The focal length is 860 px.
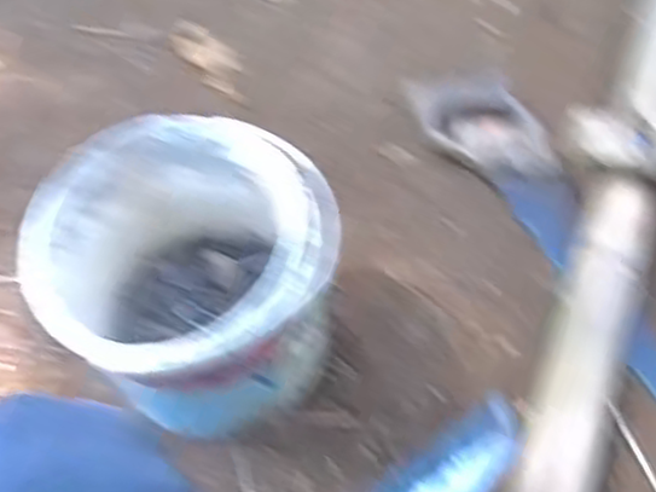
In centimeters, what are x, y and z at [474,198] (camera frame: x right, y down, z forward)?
(13.2, -4.3, 77.9)

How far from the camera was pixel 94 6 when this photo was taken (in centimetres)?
91.2

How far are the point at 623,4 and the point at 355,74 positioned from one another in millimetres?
276

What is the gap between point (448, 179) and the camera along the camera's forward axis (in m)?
0.79

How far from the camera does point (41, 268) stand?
22.64 inches

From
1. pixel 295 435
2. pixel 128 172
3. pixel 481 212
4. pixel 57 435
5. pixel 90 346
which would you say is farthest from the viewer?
pixel 481 212

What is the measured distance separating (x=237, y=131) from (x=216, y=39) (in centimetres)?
29.8

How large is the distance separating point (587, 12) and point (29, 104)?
568 mm

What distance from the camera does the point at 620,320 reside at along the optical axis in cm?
66.3

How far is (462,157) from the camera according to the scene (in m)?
0.80

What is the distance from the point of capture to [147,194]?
65.3 centimetres

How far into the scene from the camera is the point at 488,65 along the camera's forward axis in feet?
2.85

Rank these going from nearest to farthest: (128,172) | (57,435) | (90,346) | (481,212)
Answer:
(57,435) → (90,346) → (128,172) → (481,212)

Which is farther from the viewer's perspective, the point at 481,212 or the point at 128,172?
the point at 481,212

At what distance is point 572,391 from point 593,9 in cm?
43.5

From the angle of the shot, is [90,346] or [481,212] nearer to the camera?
[90,346]

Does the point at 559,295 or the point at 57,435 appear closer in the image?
the point at 57,435

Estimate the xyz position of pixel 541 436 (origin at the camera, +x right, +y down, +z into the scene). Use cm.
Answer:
(15.7, 14.0, 63.0)

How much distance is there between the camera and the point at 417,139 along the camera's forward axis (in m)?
0.80

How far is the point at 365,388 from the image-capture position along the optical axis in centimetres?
69.9

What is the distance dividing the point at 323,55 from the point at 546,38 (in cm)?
23.4

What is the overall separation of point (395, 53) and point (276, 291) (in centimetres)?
41.4

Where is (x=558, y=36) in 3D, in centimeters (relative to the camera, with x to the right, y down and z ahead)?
(23.9, -21.7, 89.0)
